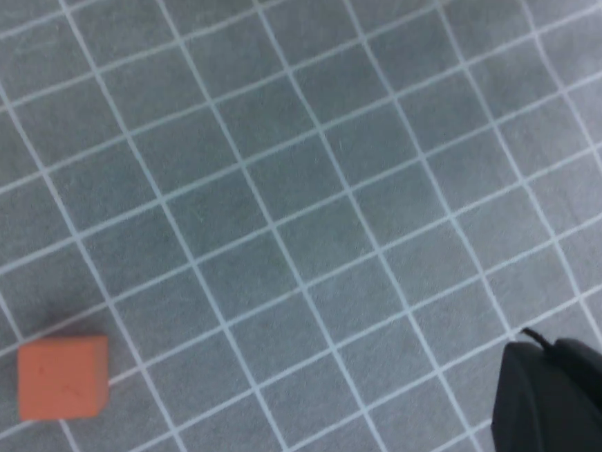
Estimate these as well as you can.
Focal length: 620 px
[request] The spot at pixel (543, 444) — depth?
[reply] 3.4 inches
[request] From where the camera sits, does the spot at pixel (397, 388) lie nearer than the spot at pixel (538, 431)? Write 1 for yes and 0 for no.
[reply] 0
[request] Compute the depth of the spot at pixel (222, 428) in camera coordinates.
[reply] 13.3 inches
[request] I'd like the distance from the camera to the spot at pixel (106, 68).
[reply] 13.6 inches
